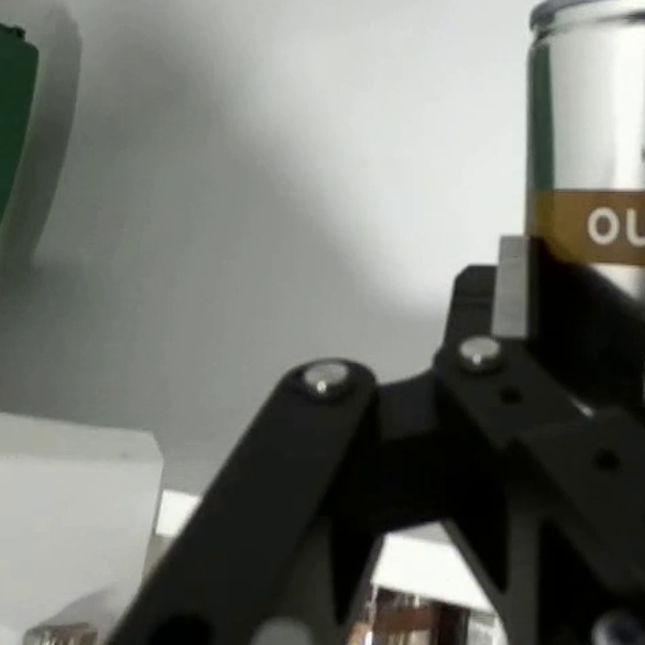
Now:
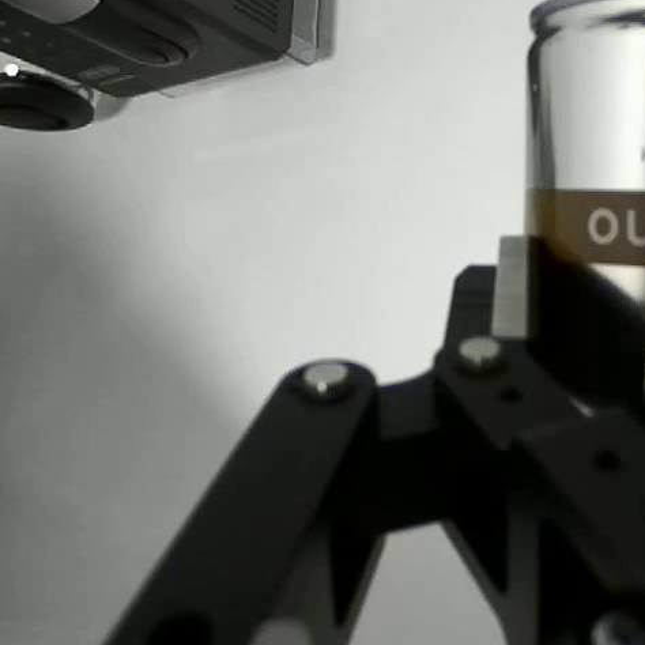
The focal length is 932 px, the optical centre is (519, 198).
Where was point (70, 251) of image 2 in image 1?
[186, 78]
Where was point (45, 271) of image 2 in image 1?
[161, 98]
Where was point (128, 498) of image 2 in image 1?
[229, 312]
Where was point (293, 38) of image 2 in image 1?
out of view
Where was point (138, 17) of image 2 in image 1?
out of view
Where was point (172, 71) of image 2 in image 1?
out of view
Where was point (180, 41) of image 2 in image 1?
out of view
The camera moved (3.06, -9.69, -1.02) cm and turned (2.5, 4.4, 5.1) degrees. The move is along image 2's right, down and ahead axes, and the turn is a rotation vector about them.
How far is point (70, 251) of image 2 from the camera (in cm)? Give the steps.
Same point in image 1: (186, 78)
Lens distortion: small
With the camera's turn undone = (186, 78) rotated by (-2.5, -4.4, -5.1) degrees = (97, 150)
Shift in y = 150 - 251 = -101 px
Pixels from centre = 150 - 198 = -48 px
Depth = (focal length × move down - pixels from centre × move ahead) / shift = (932 × (-9.69) - (-48) × (-1.02)) / (-101) = (-9031.08 - 48.96) / (-101) = -9080.04 / (-101) = 89.9 cm
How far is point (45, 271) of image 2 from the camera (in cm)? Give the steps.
Same point in image 1: (161, 98)
Lens distortion: small
With the camera's turn undone = (161, 98) rotated by (-2.5, -4.4, -5.1) degrees = (72, 173)
Shift in y = 173 - 271 = -98 px
Pixels from centre = 173 - 198 = -25 px
Depth = (focal length × move down - pixels from centre × move ahead) / shift = (932 × (-9.69) - (-25) × (-1.02)) / (-98) = (-9031.08 - 25.5) / (-98) = -9056.58 / (-98) = 92.4 cm
